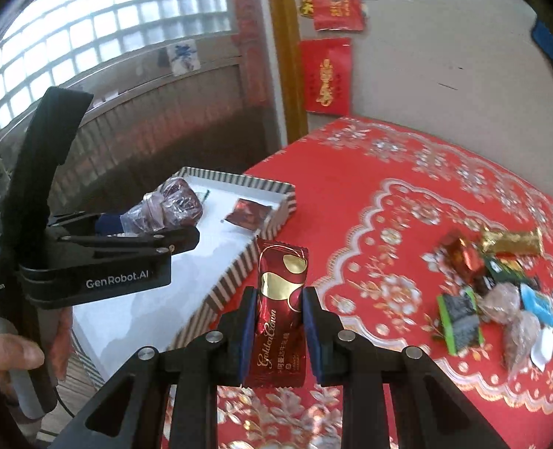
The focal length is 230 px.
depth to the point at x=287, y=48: 0.549 metres.
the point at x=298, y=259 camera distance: 0.125 metres.
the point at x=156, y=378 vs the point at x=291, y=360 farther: The point at x=291, y=360.
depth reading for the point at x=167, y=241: 0.137 metres.
